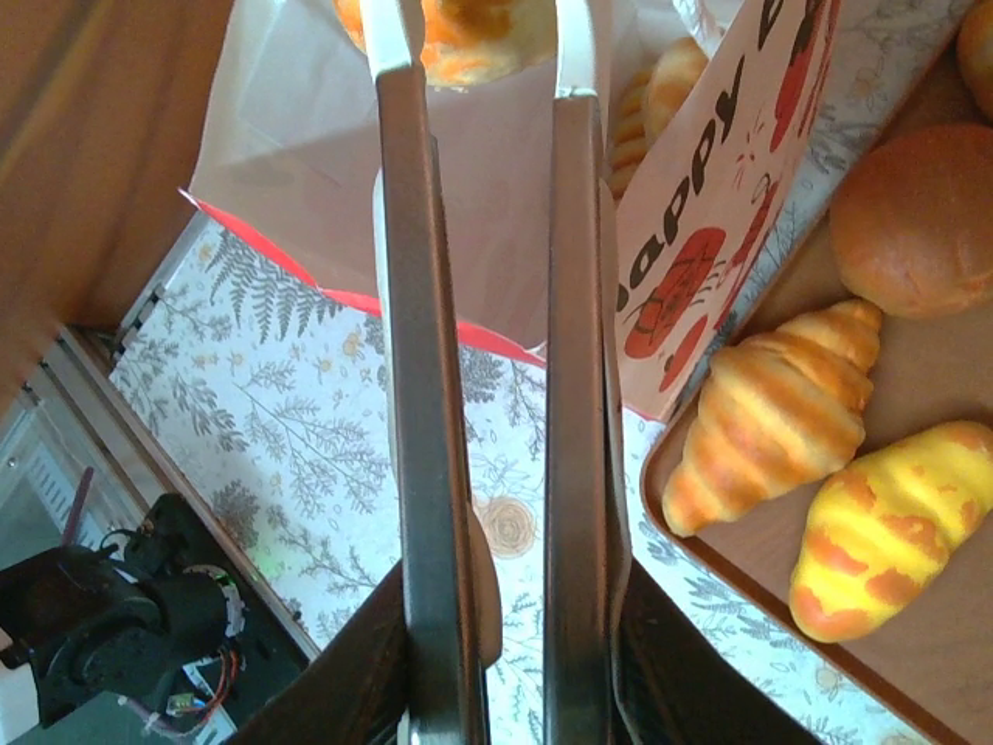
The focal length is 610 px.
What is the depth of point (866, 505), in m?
0.278
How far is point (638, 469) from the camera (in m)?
0.359
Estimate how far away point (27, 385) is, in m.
0.582
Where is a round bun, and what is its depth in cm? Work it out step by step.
Location: (911, 210)
Endpoints: (911, 134), (911, 317)
Span in the image = 317 - 134 = 183 px
Actual span ≈ 9.0 cm
Distance = focal length * actual span / span in the image = 610 * 9.0 / 183 = 30.0 cm
